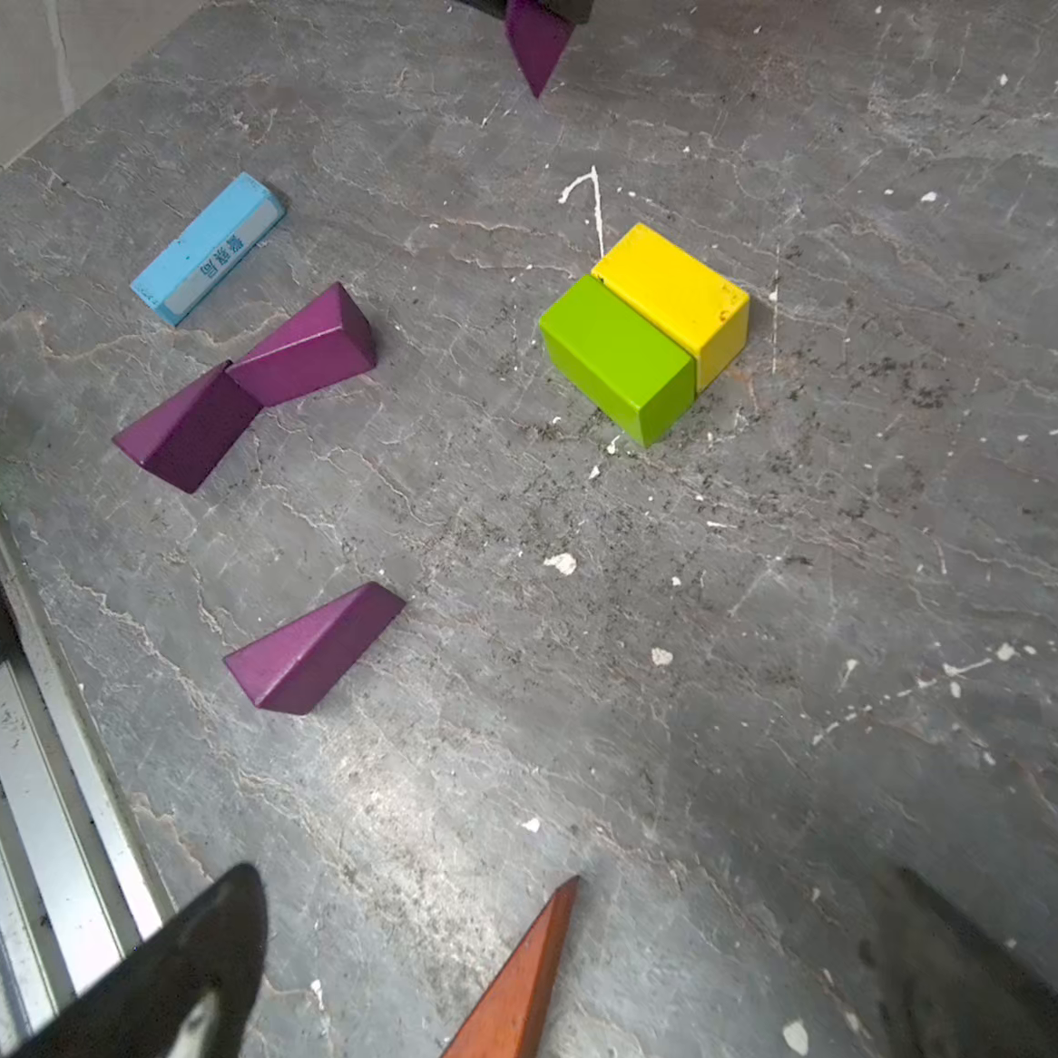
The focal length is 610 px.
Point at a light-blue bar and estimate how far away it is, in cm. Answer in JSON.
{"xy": [211, 250], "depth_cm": 32.2}
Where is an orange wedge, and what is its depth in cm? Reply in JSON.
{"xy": [508, 1009], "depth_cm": 17.1}
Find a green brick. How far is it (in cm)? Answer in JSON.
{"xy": [616, 353], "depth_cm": 23.4}
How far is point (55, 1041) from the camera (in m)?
0.062
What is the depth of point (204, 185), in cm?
36.2
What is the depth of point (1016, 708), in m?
0.197
